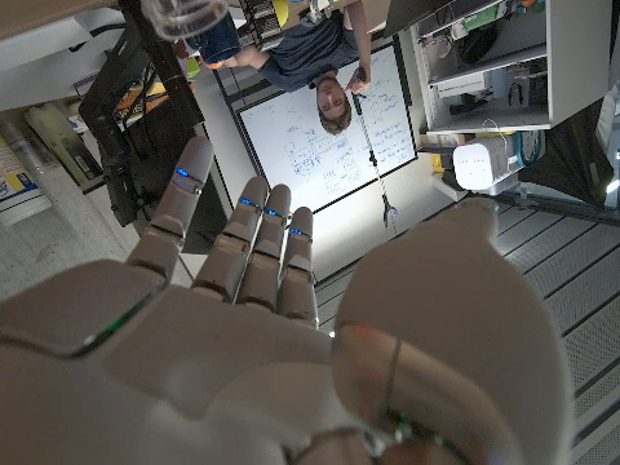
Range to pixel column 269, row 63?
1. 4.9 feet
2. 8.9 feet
1.
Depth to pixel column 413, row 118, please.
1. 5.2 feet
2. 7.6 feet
2.
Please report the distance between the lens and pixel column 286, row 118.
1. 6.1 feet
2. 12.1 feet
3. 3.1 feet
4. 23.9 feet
1.
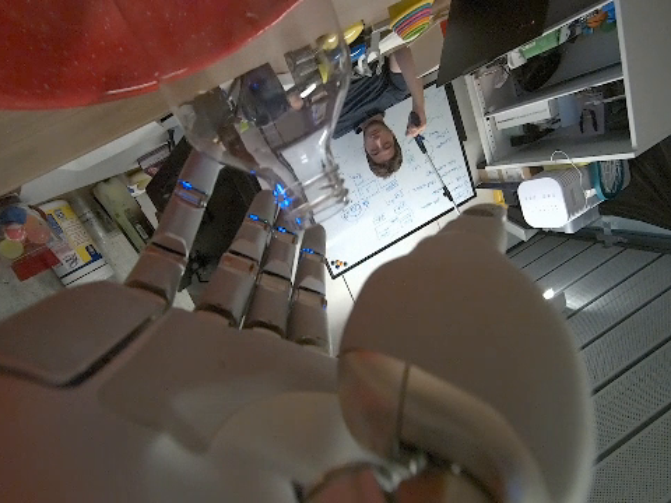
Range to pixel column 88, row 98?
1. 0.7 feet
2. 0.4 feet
2.
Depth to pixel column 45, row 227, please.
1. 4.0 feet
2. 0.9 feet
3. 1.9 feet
3.
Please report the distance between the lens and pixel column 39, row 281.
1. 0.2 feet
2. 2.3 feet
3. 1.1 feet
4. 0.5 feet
2.
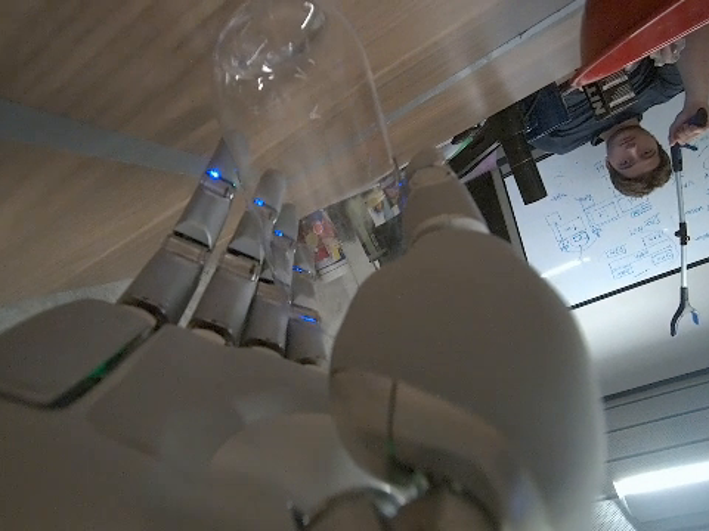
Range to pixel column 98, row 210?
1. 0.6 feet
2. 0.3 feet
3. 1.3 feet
1.
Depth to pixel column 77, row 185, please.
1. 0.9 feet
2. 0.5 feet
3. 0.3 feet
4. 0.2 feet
2.
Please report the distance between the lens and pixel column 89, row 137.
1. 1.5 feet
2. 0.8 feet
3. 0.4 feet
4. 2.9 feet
3.
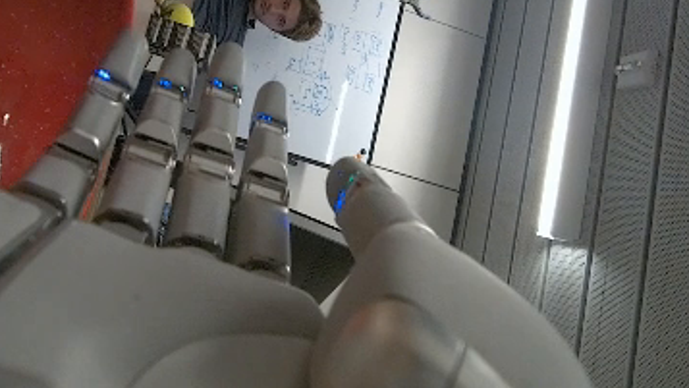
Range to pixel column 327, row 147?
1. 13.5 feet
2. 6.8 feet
2.
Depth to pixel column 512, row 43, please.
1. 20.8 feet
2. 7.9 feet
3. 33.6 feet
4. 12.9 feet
2.
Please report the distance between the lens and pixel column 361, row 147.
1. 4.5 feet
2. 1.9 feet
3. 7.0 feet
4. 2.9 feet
3.
